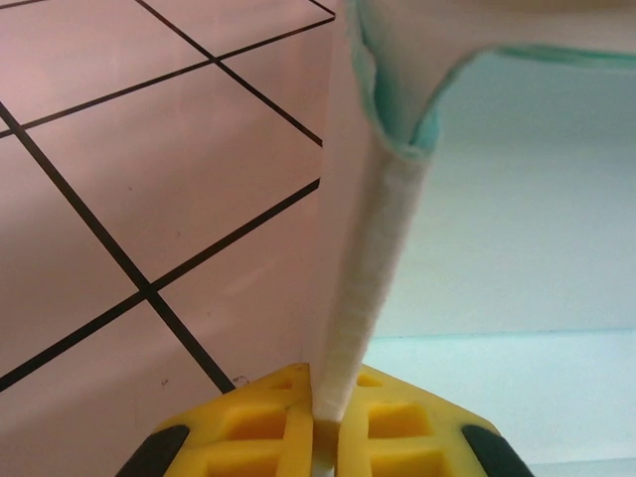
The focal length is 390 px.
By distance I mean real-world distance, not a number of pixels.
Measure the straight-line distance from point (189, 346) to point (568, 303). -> 12.0cm
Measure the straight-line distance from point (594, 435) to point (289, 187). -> 13.8cm
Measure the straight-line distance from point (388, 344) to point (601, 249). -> 6.8cm
